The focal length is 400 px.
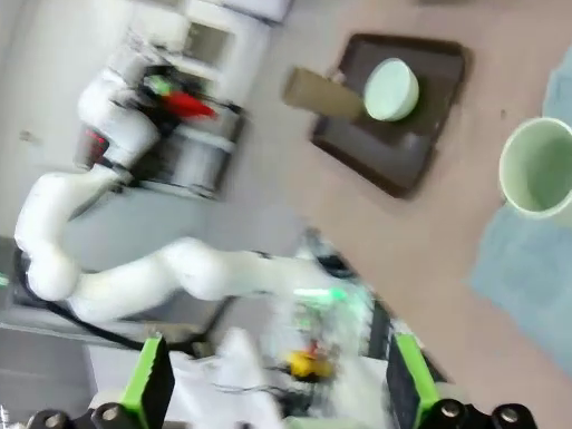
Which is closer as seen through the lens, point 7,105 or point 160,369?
point 160,369

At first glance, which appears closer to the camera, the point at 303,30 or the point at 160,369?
the point at 160,369

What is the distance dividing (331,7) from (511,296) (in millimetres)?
2856

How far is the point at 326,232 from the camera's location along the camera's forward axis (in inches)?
34.04

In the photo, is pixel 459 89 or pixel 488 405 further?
pixel 459 89

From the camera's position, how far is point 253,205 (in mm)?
3244

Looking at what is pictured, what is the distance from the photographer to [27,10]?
302.2 cm

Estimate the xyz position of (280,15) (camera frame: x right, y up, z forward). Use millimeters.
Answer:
(-41, 1864, 3472)

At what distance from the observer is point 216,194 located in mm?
4160

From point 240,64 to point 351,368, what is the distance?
3586 millimetres

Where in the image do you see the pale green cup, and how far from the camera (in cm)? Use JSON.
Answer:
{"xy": [548, 175], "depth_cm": 36.3}

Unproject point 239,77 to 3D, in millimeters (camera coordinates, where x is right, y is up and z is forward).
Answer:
(-468, 1397, 3943)

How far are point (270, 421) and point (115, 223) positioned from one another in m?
3.671

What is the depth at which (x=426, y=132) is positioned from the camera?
655mm

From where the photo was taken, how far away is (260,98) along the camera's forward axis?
365.3 centimetres

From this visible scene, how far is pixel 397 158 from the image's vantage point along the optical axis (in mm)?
709

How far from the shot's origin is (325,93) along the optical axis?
77.1 centimetres

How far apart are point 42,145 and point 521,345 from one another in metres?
4.386
